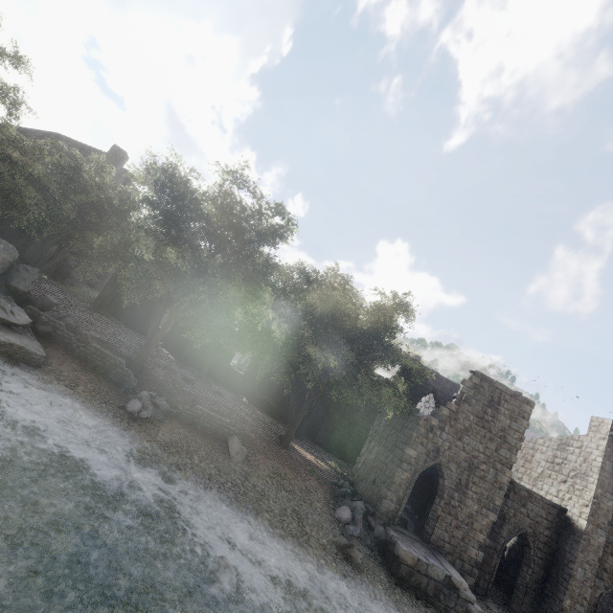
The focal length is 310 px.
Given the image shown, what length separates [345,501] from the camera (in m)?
16.6

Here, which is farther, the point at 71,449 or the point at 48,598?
the point at 71,449

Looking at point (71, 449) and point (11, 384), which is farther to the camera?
point (11, 384)

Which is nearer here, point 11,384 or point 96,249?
point 11,384

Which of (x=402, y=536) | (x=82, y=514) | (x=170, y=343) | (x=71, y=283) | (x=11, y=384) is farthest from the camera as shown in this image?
(x=71, y=283)

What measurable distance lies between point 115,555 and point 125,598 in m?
1.06

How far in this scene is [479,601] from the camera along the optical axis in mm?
16219

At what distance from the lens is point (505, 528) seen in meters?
17.7

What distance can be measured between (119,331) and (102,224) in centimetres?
848

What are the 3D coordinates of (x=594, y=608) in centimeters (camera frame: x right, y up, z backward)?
(1552, -1630, -1653)

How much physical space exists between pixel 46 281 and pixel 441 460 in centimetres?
3085

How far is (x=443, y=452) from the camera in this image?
17062 mm

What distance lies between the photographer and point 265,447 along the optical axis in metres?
17.0

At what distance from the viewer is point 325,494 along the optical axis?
645 inches

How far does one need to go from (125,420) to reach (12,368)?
14.2 ft

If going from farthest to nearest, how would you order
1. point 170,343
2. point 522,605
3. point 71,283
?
point 71,283 → point 170,343 → point 522,605

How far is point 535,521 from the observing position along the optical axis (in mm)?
17984

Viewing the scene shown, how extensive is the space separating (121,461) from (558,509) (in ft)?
77.7

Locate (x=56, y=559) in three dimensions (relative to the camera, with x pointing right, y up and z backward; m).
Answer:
(-5.52, -5.61, -6.78)

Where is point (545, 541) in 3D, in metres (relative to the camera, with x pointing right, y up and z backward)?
(13.91, -13.69, -17.84)

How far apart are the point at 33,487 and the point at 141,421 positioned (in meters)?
4.89

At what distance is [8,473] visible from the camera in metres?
7.99

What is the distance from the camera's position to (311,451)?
23297 mm
